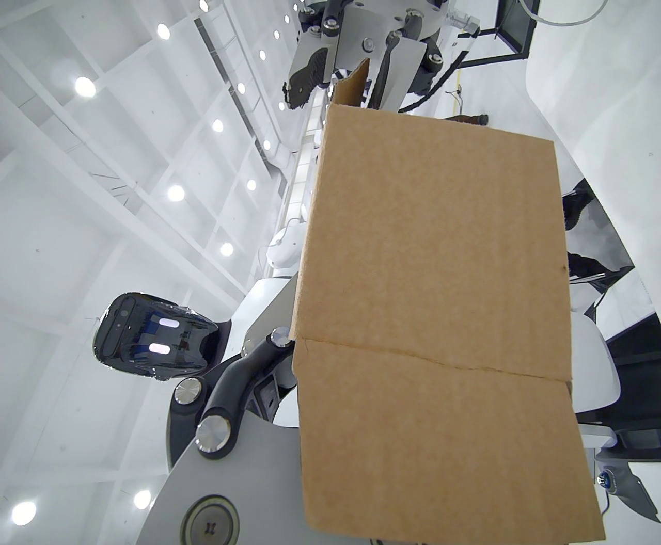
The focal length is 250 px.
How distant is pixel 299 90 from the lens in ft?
0.426

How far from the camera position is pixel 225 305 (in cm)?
533.5

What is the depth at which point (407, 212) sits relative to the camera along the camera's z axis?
0.213 feet

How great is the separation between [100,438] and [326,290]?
566.9 cm

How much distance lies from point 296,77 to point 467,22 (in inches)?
6.65

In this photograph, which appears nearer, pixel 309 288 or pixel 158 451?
pixel 309 288

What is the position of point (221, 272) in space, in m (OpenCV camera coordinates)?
(-2.061, 0.217, 5.459)

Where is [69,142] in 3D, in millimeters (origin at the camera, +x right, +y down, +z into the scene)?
(-3483, -1736, 3358)

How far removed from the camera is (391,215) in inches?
2.55

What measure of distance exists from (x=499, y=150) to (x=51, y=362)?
5087 millimetres

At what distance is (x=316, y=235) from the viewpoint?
64 millimetres

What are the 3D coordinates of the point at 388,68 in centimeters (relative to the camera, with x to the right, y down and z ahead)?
(3.9, -10.1, 12.2)

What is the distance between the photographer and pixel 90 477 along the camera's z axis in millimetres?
3457

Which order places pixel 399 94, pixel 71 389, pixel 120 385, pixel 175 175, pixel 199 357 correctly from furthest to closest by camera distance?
pixel 175 175, pixel 120 385, pixel 71 389, pixel 199 357, pixel 399 94

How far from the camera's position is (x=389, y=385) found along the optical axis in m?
0.056

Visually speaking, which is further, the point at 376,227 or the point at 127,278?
the point at 127,278

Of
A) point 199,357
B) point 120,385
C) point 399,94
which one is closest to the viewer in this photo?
point 399,94

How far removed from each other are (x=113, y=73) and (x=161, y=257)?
3020 mm

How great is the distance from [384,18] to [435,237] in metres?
0.156

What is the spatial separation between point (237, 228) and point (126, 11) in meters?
4.261

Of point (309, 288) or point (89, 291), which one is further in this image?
point (89, 291)

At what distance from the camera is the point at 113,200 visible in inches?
141.88

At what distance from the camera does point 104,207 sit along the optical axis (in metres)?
3.540
